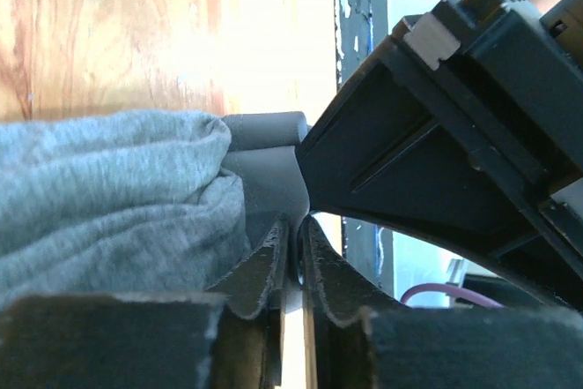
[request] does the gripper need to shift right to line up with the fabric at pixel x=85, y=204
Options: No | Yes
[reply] No
